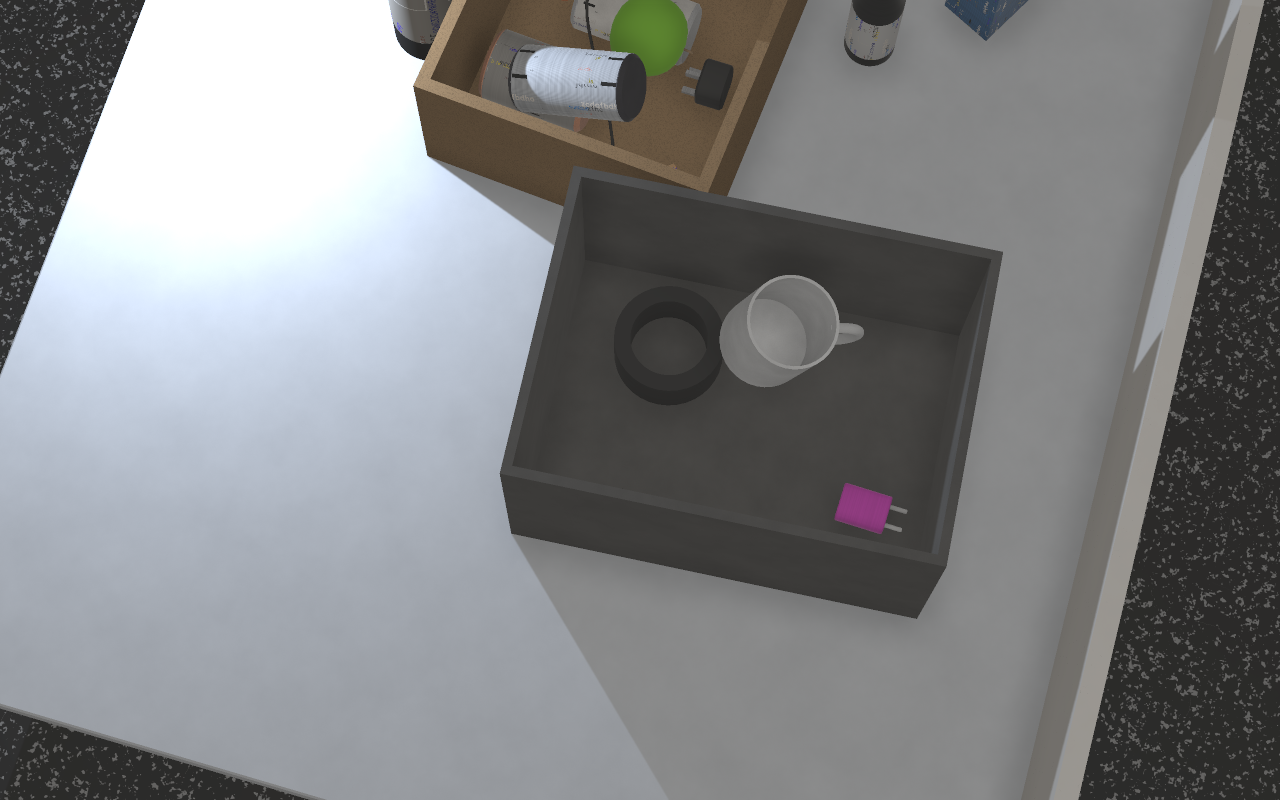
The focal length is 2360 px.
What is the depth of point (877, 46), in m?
2.396
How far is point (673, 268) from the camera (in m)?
2.342
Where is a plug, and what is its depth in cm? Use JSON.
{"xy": [865, 509], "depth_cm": 227.1}
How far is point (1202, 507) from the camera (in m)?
3.219
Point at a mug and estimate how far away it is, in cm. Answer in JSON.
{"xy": [782, 331], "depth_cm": 230.6}
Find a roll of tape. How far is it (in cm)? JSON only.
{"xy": [664, 308], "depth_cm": 232.9}
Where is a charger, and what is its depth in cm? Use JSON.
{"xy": [710, 83], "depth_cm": 238.8}
